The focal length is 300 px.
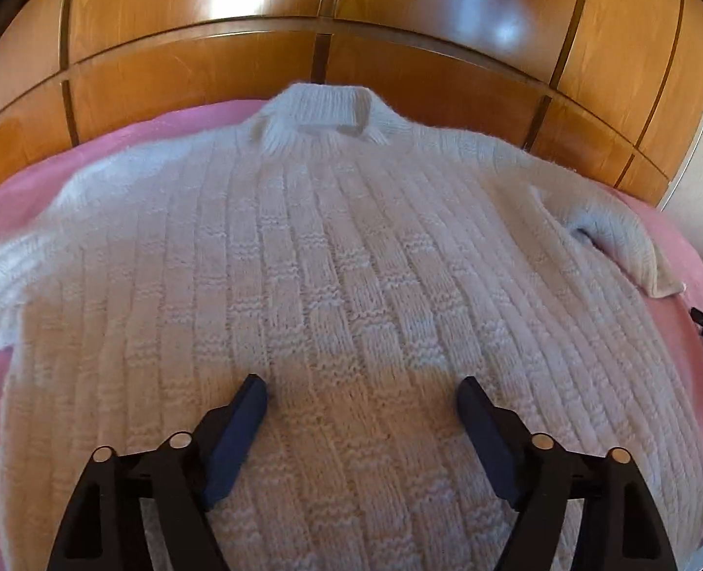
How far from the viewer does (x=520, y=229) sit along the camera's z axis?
201 mm

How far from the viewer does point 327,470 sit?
0.283 feet

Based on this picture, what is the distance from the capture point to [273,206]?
179 mm

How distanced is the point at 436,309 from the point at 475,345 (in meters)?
0.025

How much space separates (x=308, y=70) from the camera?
1.237ft

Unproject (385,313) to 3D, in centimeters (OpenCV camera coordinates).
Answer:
(1.5, 1.2, 13.3)

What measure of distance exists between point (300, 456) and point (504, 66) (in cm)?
64.3

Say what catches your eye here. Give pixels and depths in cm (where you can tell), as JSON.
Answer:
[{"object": "pink blanket", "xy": [21, 198]}, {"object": "white sweater", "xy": [363, 272], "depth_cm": 14.8}]

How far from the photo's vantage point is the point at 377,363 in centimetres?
11.7

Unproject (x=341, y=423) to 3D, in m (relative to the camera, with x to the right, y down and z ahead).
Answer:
(-0.004, 0.049, 0.098)

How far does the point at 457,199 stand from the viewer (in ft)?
0.699

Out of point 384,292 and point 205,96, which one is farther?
point 205,96

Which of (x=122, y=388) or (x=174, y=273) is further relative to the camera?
(x=174, y=273)

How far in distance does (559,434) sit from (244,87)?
529 millimetres

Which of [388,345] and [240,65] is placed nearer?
[388,345]

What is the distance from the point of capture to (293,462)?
8.7cm

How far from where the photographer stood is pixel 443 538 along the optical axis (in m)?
0.071

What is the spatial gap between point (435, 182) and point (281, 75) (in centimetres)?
33.3
